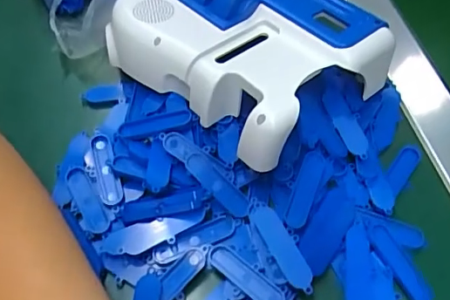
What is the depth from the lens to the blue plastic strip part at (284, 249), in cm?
28.8
